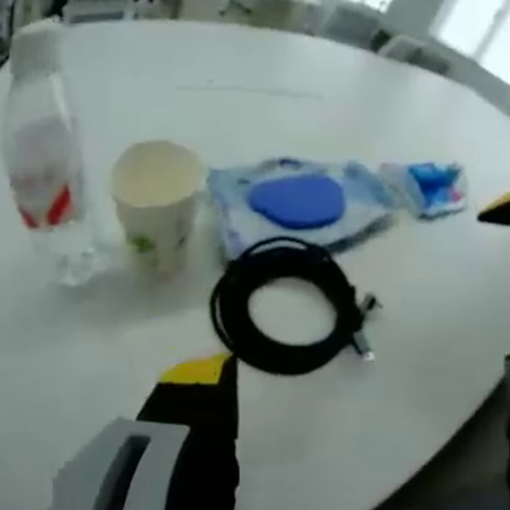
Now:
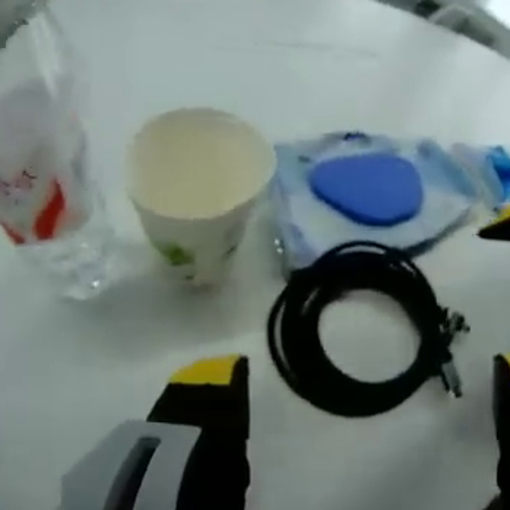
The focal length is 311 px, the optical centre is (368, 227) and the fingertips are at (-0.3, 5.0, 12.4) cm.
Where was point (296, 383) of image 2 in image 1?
[235, 347]
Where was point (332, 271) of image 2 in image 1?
[261, 262]
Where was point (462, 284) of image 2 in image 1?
[379, 272]
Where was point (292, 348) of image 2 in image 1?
[230, 320]
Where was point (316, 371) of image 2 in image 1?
[248, 336]
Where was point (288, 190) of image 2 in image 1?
[229, 205]
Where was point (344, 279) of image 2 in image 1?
[272, 269]
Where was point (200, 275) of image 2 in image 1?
[162, 264]
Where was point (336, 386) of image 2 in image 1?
[265, 347]
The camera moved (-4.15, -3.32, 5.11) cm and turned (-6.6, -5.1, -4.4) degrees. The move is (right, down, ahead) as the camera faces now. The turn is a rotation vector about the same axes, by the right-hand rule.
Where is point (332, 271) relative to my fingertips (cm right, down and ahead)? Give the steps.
Same point in image 1: (261, 262)
Lens distortion: small
Without the rotation = (261, 262) rotated by (6.6, 5.1, 4.4) degrees = (291, 219)
Shift in y = 219 - 271 = -52 px
Pixels from centre = 219 - 227 = -8 px
Depth = (focal length * move down - pixels from centre * move ahead) / shift = (311 * (-3.32) - (-8) * 5.11) / (-52) = (-1032.52 - (-40.88)) / (-52) = -991.64 / (-52) = 19.1 cm
Right of the camera = (x - centre x) * depth / focal length = (332 - 368) * 19.1 / 311 = -2.2 cm
Down from the camera = (y - centre y) * depth / focal length = (271 - 227) * 19.1 / 311 = 2.7 cm
Offset = (right, down, depth) - fingertips = (-2.2, 2.7, 19.1) - (-0.3, 5.0, 12.4) = (-1.9, -2.3, 6.7) cm
Between the fingers? no
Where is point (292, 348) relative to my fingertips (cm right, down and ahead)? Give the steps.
Same point in image 1: (230, 320)
Lens distortion: large, but it mostly cancels out here
Without the rotation = (230, 320) rotated by (6.6, 5.1, 4.4) degrees = (260, 271)
Shift in y = 271 - 348 = -77 px
Pixels from centre = 271 - 227 = 44 px
Depth = (focal length * move down - pixels from centre * move ahead) / shift = (311 * (-3.32) - 44 * 5.11) / (-77) = (-1032.52 - 224.84) / (-77) = -1257.36 / (-77) = 16.3 cm
Right of the camera: about -4.3 cm
Down from the camera: about 6.9 cm
Offset = (right, down, depth) - fingertips = (-4.3, 6.9, 16.3) - (-0.3, 5.0, 12.4) = (-4.0, 1.9, 3.9) cm
Between the fingers? no
